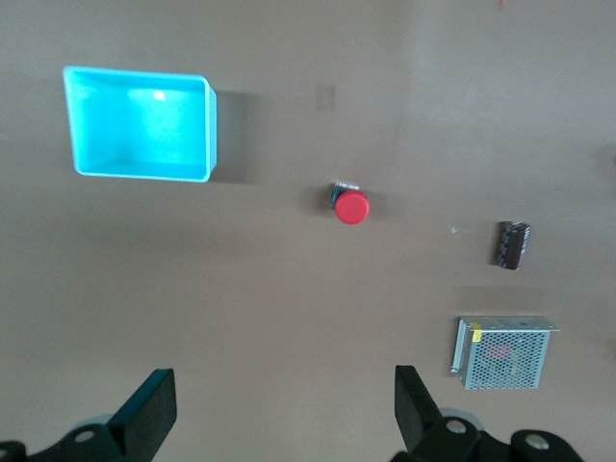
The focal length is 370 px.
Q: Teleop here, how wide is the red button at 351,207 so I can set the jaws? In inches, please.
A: 1.5
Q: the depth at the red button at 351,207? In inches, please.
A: 16.5
